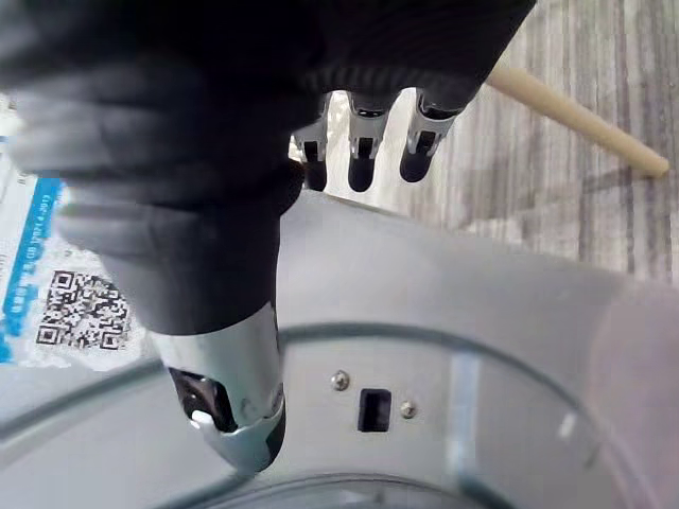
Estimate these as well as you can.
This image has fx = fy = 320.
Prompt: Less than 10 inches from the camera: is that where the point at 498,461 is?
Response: yes

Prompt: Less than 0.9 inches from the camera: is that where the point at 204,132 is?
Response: no

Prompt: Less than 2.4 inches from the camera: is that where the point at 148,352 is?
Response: no

